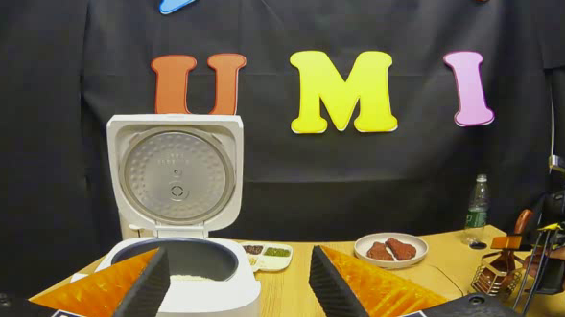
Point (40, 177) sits 66.3 cm from the camera.
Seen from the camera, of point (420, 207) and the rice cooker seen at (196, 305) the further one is point (420, 207).
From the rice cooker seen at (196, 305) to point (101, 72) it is 87.7 cm.
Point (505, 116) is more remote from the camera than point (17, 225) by 24.6 cm.
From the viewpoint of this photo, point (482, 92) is 85.4 cm away.
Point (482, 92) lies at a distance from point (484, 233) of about 51.4 cm.
